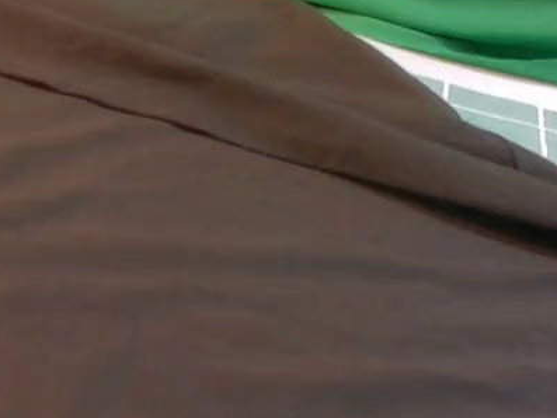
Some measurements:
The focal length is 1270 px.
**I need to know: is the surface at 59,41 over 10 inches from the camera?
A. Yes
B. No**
A.

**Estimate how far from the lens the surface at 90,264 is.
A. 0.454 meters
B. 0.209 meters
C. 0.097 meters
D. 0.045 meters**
A.

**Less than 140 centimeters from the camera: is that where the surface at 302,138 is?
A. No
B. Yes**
B.

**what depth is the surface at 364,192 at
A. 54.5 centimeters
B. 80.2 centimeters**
A.

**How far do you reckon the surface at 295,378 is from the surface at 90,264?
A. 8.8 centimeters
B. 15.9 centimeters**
A.

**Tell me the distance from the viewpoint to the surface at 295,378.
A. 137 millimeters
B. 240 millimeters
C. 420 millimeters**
C.

